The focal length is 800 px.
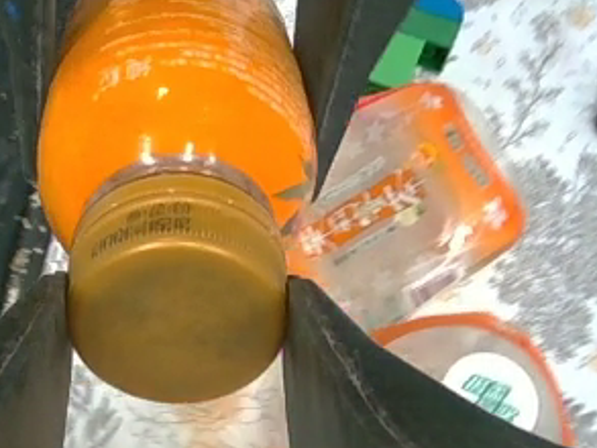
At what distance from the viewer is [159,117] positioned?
5.89 inches

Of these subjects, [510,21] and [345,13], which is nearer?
[345,13]

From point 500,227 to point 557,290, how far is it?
0.280 ft

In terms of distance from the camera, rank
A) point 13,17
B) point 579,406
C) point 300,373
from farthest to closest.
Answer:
point 579,406 > point 13,17 > point 300,373

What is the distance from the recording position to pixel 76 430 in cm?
43.5

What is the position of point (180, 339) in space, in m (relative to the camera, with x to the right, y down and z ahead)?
(-0.020, 0.020, 0.137)

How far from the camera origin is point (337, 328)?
0.117 metres

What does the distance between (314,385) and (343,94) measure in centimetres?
9.0

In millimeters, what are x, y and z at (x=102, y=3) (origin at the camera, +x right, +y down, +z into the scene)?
(-44, -50, 176)

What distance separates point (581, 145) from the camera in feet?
1.655

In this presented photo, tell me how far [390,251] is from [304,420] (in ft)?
0.982

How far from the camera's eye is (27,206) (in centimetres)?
48.8

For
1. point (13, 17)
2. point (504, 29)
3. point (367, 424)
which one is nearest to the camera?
point (367, 424)

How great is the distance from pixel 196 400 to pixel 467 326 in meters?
0.185

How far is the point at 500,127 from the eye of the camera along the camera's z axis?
0.506 meters

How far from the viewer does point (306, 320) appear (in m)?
0.124

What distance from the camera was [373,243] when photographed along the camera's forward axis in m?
0.424

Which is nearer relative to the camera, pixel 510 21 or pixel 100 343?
pixel 100 343

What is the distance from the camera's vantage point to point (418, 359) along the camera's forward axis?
296 millimetres

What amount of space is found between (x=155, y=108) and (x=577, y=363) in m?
0.372

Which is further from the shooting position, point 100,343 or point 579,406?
point 579,406

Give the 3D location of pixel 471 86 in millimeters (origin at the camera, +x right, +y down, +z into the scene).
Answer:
(107, -86, 514)
